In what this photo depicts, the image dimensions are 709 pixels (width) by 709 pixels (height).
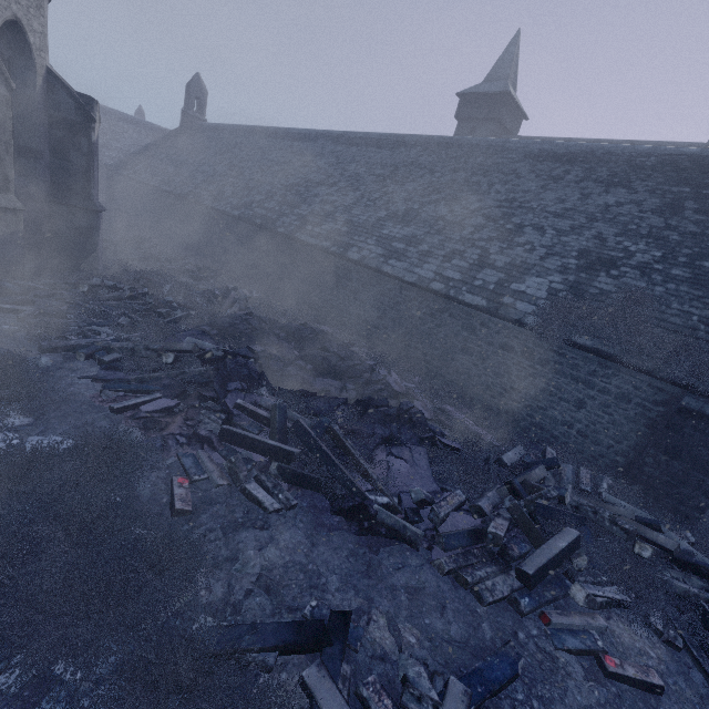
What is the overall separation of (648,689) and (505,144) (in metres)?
17.4

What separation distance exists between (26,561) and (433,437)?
6.11 meters

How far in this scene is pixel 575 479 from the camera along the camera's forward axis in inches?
297

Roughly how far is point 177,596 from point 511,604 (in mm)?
4077

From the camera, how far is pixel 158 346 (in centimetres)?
736

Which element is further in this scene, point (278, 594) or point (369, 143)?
point (369, 143)

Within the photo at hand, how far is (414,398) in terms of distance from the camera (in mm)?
9172

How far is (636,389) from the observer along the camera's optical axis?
7891mm

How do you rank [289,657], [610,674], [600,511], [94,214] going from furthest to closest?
[94,214] → [600,511] → [610,674] → [289,657]

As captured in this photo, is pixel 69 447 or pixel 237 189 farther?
pixel 237 189

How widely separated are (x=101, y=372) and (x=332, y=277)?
8.92 m

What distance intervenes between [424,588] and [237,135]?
3261 centimetres

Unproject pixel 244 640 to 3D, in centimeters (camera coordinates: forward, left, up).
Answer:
(330, 103, -267)

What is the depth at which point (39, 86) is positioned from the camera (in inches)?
380

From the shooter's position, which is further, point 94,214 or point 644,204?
point 94,214

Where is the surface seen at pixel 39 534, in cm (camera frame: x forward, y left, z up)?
(352, 313, -179)

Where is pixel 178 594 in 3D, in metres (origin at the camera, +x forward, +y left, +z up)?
(3.47, 1.72, -2.35)

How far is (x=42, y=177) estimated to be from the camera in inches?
411

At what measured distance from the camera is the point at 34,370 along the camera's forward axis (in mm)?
6637

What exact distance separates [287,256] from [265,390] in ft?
33.6

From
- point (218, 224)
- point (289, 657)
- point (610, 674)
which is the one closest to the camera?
point (289, 657)

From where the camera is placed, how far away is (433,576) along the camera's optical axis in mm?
4730

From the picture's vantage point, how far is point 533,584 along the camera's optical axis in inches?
188
